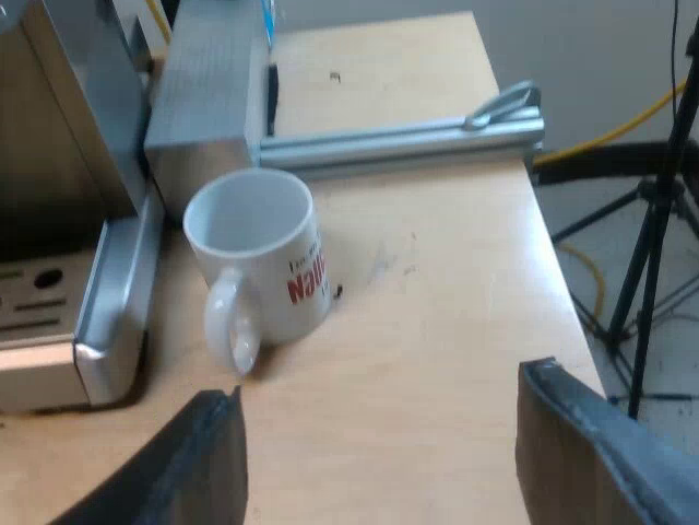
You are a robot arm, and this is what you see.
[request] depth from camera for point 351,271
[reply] 50.5 centimeters
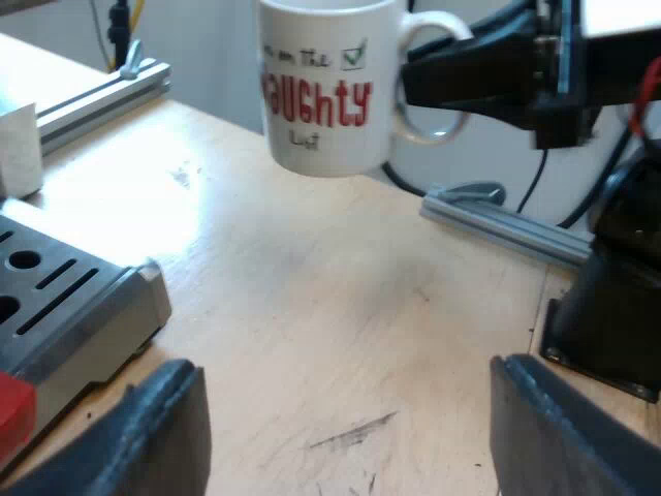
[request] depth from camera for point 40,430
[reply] 35.6 centimeters
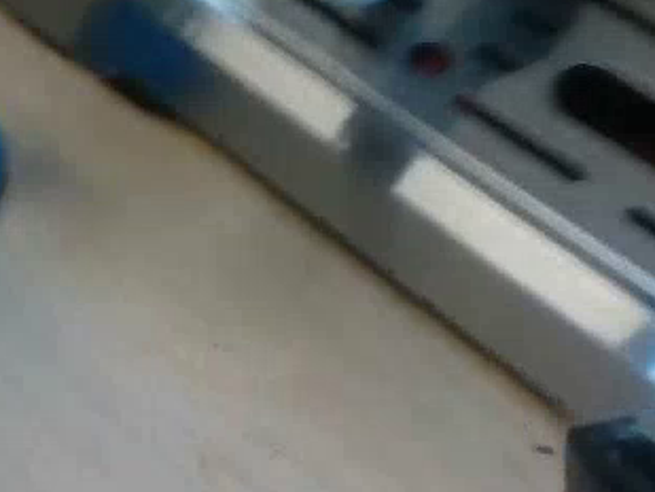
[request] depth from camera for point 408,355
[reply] 33.8 centimeters
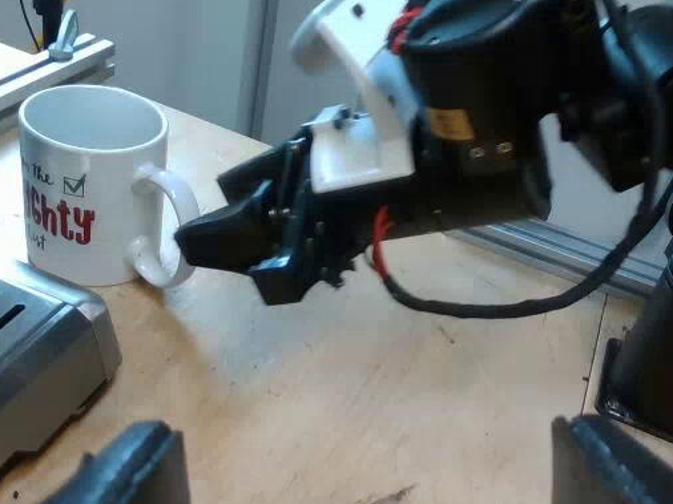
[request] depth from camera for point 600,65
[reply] 31.2 centimeters
